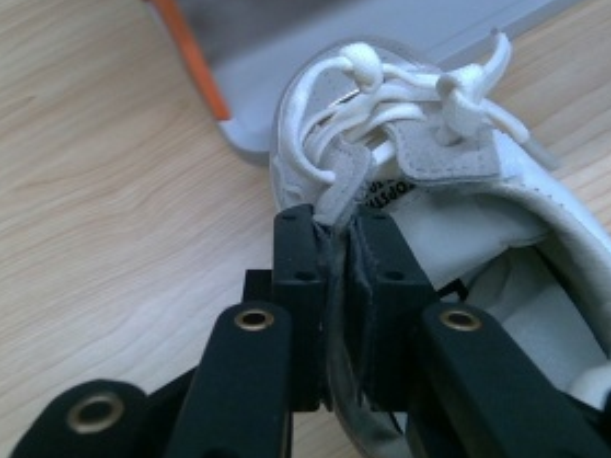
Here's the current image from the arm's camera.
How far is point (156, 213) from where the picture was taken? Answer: 22.4 centimetres.
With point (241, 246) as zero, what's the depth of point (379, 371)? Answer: -13.0 centimetres.
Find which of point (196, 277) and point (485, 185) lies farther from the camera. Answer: Point (196, 277).
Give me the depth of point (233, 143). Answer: 22.2 centimetres.
